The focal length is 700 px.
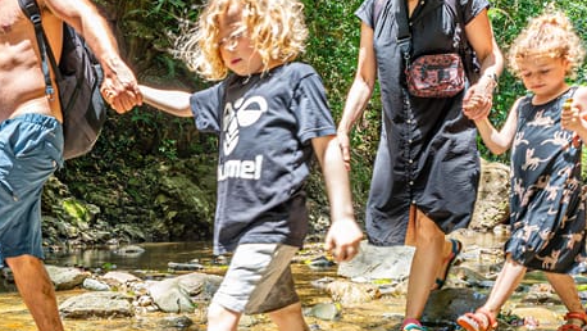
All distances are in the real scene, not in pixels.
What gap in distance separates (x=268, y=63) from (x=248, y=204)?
502mm

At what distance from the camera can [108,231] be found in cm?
990

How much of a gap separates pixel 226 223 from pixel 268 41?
63 cm

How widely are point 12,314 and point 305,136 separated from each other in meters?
2.65

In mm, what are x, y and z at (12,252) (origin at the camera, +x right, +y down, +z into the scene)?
(-1159, 355, 2790)

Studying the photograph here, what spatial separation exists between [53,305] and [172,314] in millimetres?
1330

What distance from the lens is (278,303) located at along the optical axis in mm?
2317

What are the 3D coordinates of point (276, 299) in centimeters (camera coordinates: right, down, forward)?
(-6, 44, 231)

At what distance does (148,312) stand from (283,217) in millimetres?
2350

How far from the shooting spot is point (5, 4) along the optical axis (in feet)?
9.22

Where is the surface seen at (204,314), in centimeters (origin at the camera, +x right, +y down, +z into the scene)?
(-55, 90, 421)

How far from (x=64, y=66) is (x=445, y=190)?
1.89 meters

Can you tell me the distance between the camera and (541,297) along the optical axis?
5.16 meters

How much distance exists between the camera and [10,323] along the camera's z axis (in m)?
3.72

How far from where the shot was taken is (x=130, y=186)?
11033 millimetres

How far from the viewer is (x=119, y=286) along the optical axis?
200 inches

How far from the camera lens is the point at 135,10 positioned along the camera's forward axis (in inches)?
457

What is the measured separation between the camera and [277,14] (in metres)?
2.40
